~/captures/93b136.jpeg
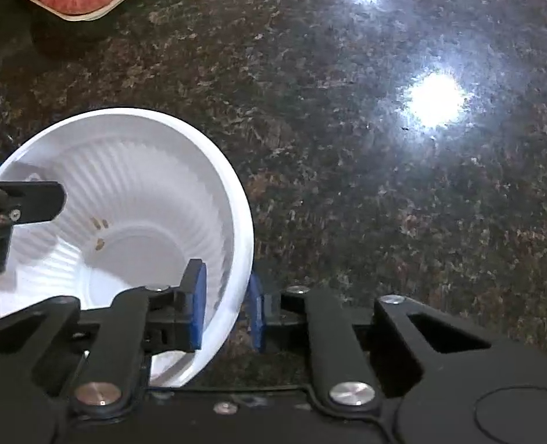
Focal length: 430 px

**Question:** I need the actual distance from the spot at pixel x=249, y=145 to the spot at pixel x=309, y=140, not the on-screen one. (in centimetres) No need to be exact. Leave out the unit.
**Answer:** 3

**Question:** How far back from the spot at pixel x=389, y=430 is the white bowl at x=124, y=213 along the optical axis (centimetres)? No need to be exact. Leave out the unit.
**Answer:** 13

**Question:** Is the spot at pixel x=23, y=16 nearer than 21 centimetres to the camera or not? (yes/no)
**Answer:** no

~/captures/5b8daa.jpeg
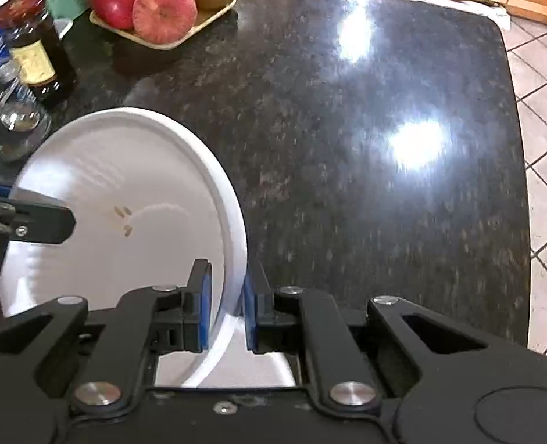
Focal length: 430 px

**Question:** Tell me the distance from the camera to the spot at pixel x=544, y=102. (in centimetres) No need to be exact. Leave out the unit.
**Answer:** 176

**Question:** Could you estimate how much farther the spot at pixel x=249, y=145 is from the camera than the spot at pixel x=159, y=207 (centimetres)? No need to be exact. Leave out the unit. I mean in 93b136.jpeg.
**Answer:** 5

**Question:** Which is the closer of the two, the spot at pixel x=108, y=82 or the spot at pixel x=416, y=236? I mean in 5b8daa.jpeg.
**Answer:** spot at pixel x=416, y=236

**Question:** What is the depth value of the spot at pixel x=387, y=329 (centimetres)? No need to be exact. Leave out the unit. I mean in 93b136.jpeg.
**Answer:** 8

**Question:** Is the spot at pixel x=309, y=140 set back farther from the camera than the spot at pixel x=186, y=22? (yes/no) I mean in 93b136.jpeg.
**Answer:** no

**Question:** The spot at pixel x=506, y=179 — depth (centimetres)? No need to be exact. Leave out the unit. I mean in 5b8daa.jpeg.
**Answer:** 37

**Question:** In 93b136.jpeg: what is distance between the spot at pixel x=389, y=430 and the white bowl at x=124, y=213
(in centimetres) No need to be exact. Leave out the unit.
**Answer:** 16

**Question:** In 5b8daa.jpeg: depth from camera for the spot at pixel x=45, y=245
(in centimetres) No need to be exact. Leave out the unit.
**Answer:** 18

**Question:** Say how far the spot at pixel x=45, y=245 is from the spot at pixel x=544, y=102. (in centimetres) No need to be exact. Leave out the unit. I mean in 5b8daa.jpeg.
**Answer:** 220

